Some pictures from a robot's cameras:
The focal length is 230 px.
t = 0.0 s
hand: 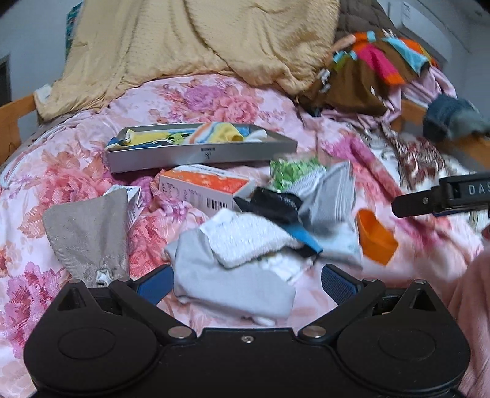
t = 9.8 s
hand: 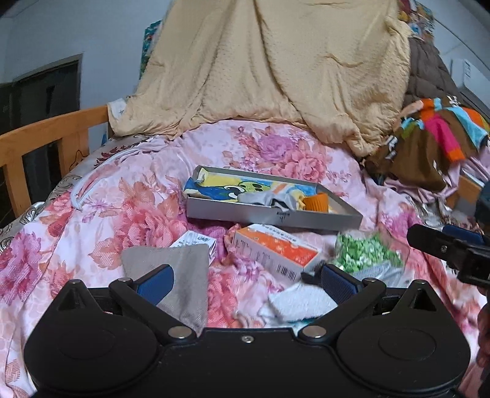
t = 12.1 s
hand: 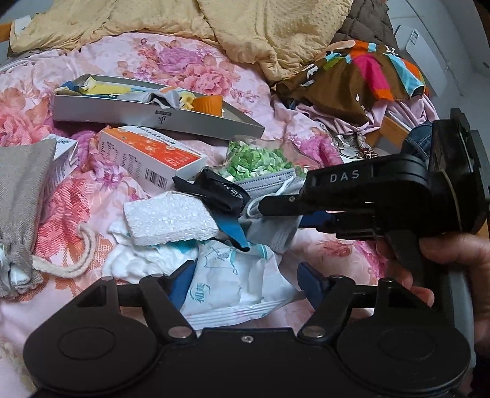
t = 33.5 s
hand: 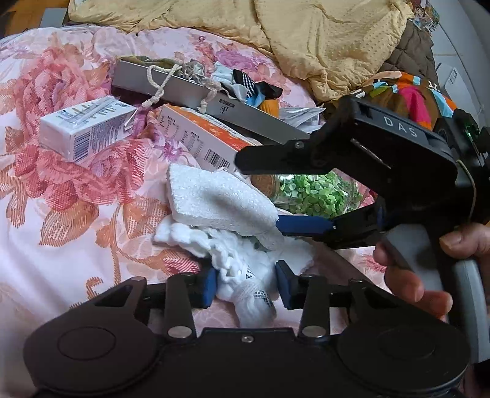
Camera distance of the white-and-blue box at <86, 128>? 6.1 inches.
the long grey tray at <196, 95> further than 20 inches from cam Nope.
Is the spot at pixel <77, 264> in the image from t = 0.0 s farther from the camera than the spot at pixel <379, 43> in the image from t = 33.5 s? Nope.
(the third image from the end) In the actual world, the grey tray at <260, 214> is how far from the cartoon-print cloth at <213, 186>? 7.7 inches.
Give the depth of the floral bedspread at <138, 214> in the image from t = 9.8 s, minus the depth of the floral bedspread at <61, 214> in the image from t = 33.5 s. 8.3 inches.
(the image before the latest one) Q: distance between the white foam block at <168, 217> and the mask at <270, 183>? 4.0 inches.
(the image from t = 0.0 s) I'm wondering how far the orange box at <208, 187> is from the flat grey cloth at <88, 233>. 6.5 inches.
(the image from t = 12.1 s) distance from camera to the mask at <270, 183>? 8.7 inches.
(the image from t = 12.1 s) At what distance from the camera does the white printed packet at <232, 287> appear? 5.2 inches.
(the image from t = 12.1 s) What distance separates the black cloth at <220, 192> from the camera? 8.5 inches.
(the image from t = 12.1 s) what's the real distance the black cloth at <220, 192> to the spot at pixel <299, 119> 17.8 inches.
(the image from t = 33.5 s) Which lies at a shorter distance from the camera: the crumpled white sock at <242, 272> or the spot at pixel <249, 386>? The spot at pixel <249, 386>.
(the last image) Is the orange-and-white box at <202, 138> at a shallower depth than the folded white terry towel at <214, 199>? Nope.
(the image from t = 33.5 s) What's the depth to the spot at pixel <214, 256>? 5.2 inches.
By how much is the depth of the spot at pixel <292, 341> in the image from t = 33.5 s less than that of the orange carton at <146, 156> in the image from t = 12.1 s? 6.8 inches.
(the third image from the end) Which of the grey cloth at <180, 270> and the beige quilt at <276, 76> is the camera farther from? The beige quilt.
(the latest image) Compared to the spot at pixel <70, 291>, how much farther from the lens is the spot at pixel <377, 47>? 19.7 inches.
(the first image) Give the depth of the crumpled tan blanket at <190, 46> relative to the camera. 26.9 inches.
